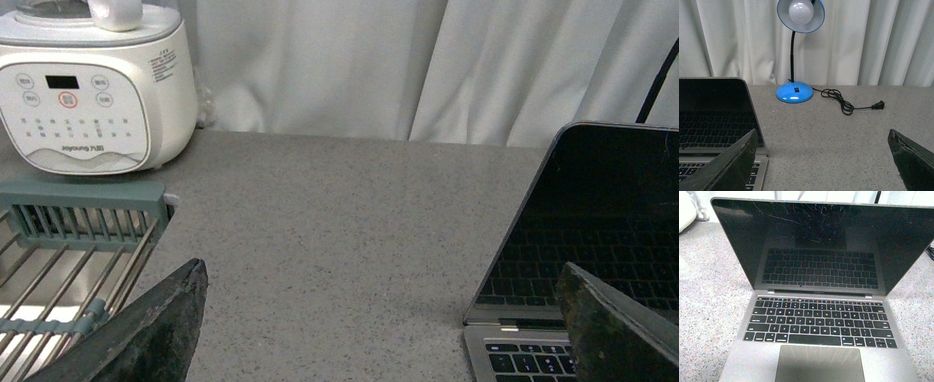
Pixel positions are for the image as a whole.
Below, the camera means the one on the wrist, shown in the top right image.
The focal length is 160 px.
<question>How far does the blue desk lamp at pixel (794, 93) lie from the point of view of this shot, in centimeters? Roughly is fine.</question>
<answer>55 cm</answer>
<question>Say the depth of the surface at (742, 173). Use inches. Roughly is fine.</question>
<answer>3 in</answer>
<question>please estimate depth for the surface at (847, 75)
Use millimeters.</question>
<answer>651 mm</answer>
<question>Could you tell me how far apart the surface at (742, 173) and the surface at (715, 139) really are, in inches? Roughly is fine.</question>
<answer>11 in</answer>
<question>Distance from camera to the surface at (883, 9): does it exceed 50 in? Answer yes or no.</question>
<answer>No</answer>
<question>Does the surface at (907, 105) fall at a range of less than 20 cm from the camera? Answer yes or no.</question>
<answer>No</answer>
